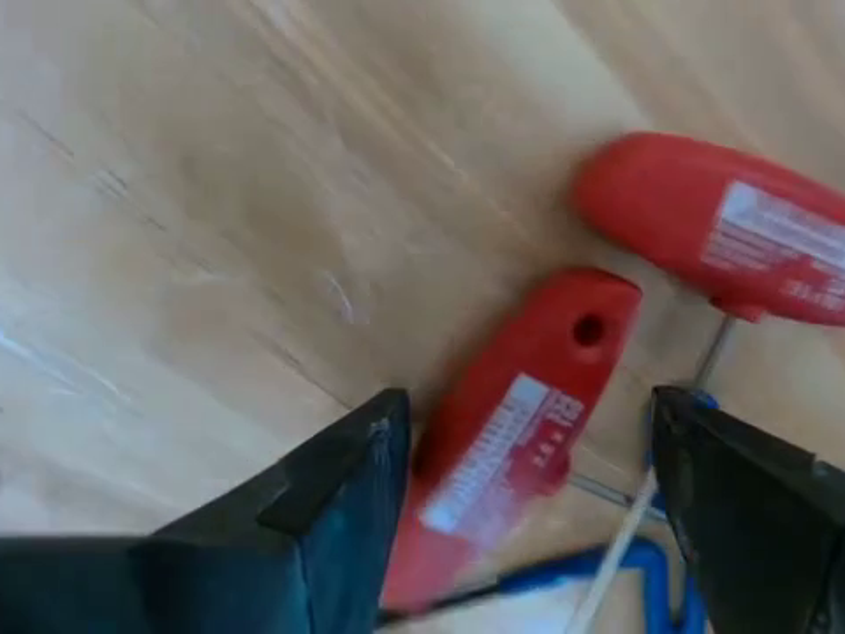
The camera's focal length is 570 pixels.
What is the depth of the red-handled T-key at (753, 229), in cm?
10.1
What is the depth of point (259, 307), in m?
0.10
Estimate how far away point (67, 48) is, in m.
0.08
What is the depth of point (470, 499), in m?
0.11
